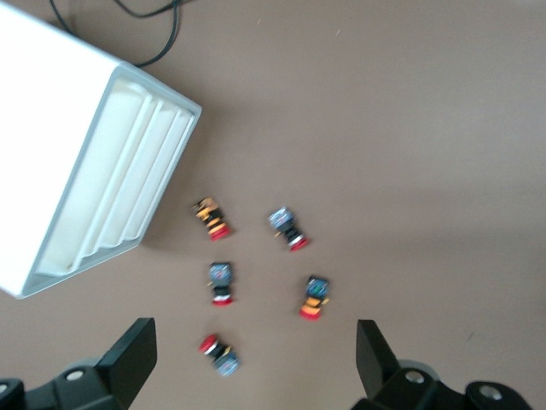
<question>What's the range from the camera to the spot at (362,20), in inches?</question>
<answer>23.2in.</answer>
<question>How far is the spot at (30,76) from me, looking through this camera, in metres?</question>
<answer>0.352m.</answer>
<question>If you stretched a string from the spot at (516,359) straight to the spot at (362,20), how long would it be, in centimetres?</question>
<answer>67.7cm.</answer>
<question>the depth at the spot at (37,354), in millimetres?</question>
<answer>707mm.</answer>
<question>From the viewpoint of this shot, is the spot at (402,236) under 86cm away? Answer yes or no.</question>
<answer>Yes.</answer>
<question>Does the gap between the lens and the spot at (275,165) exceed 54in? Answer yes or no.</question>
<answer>No.</answer>
